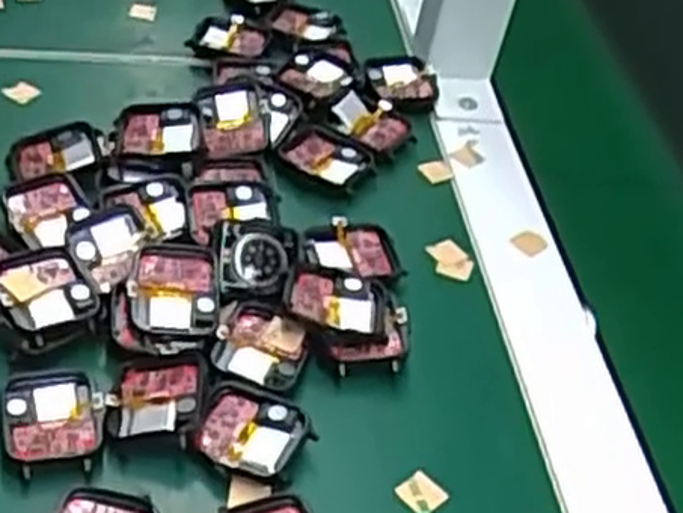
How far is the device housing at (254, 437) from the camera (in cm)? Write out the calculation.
Opposite edges: (206, 404), (316, 440)
Actual size ≈ 4.5 cm
Size in the image = sqrt((316 - 206)^2 + (440 - 404)^2) = 116 px
Focal length ≈ 1040 px
Distance = focal length * actual size / size in the image = 1040 * 4.5 / 116 = 40.3 cm
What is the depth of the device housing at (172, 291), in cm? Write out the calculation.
Opposite edges: (125, 290), (218, 290)
Actual size ≈ 4.0 cm
Size in the image = 218 - 125 = 93 px
Distance = focal length * actual size / size in the image = 1040 * 4.0 / 93 = 44.7 cm
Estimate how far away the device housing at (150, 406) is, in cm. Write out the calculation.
Opposite edges: (112, 399), (202, 399)
Actual size ≈ 3.5 cm
Size in the image = 202 - 112 = 90 px
Distance = focal length * actual size / size in the image = 1040 * 3.5 / 90 = 40.4 cm
